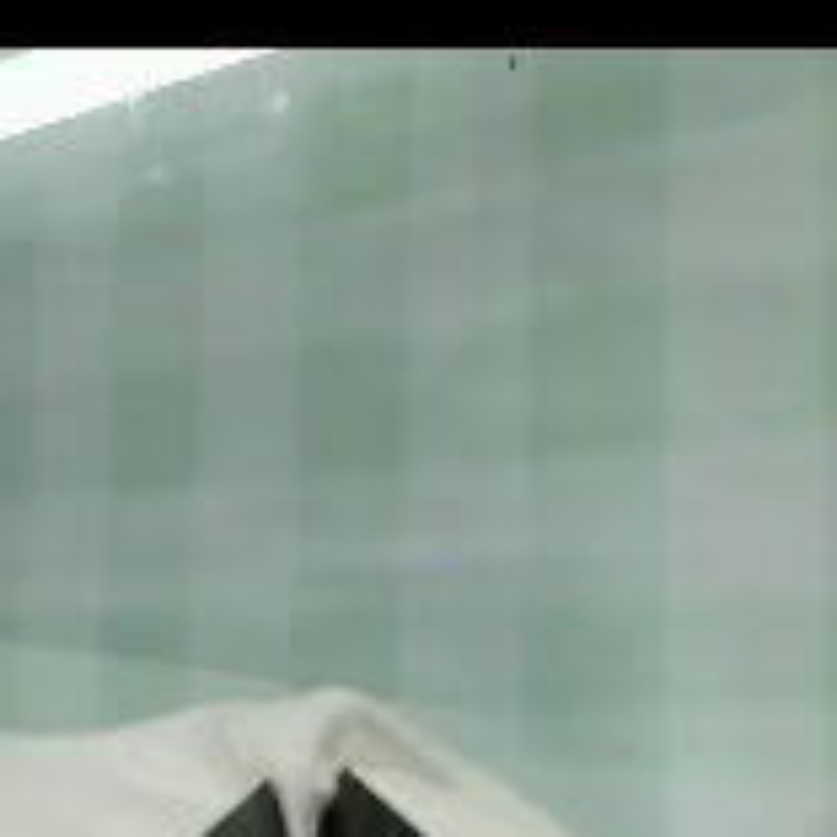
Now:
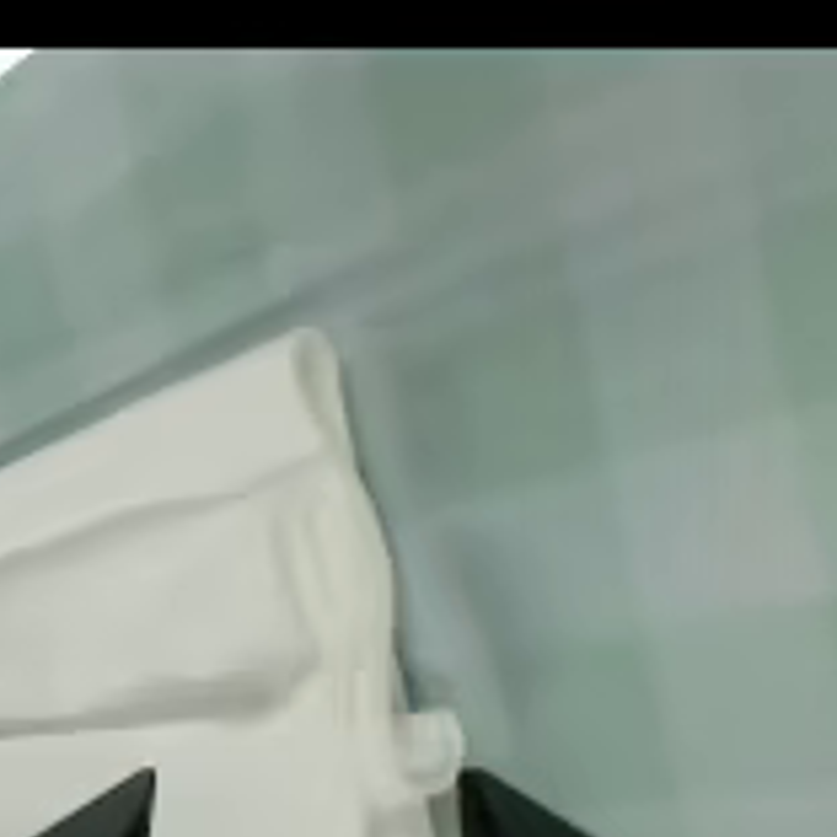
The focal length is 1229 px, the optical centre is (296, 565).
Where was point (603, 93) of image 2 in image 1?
out of view
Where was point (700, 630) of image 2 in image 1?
out of view
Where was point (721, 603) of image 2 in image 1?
out of view
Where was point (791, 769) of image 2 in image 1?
out of view
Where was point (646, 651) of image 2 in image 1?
out of view
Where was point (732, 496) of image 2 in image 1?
out of view
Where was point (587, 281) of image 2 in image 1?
out of view
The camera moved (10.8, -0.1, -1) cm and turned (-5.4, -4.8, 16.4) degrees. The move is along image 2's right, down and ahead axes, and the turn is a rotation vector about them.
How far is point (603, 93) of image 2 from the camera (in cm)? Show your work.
Match in image 1: out of view, so can't triangulate
Depth ≈ 26.5 cm
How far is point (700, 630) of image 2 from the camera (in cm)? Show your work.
Match in image 1: out of view, so can't triangulate
Depth ≈ 27.1 cm
